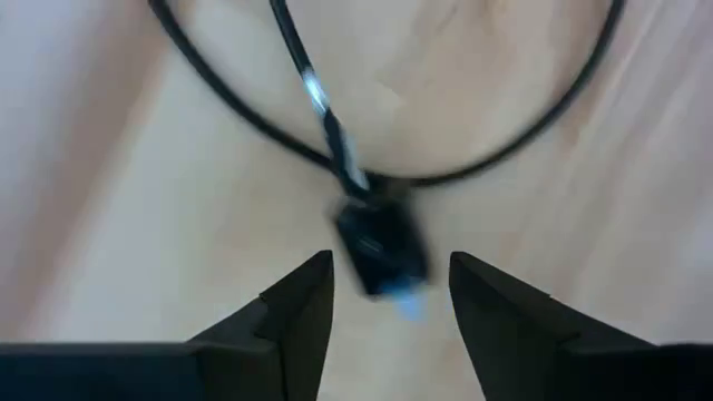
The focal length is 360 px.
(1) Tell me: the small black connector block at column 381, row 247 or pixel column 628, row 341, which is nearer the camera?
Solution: pixel column 628, row 341
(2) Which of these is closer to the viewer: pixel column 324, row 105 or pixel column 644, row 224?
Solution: pixel column 324, row 105
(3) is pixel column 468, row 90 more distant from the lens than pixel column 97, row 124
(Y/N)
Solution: Y.
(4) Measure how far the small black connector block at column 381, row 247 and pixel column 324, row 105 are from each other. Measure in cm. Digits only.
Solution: 6.4
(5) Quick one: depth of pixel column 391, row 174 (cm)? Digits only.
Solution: 16.6
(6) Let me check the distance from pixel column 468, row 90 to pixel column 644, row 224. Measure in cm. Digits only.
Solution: 13.5
